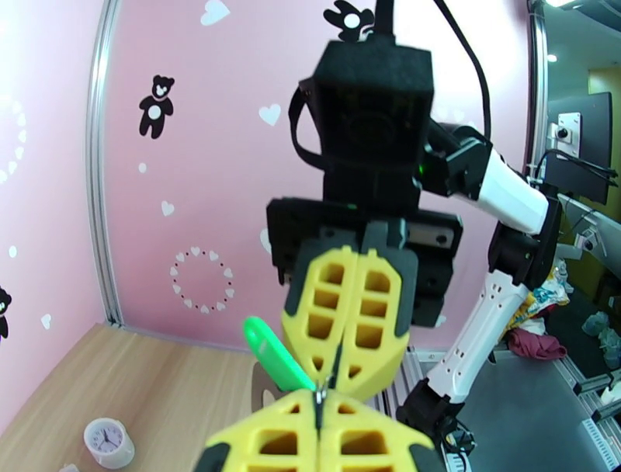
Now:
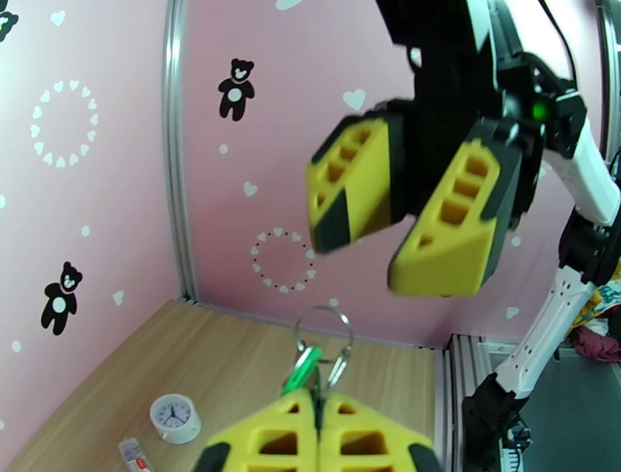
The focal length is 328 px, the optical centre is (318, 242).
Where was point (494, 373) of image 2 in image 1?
[425, 379]
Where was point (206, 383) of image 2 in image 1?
[135, 406]
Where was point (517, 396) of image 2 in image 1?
[452, 399]
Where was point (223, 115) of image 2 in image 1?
[143, 132]
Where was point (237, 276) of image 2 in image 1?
[158, 298]
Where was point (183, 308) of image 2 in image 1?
[109, 332]
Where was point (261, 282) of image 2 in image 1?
[182, 303]
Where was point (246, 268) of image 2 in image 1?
[167, 290]
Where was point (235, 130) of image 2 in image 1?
[154, 147]
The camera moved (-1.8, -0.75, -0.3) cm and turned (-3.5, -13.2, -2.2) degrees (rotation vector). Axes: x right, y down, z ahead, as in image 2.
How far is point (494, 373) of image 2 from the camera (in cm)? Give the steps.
Same point in image 1: (425, 379)
Lens distortion: too large to triangulate
Estimated depth ≈ 40.4 cm
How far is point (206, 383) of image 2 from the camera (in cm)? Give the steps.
Same point in image 1: (135, 406)
Lens distortion: too large to triangulate
Estimated depth ≈ 57.1 cm
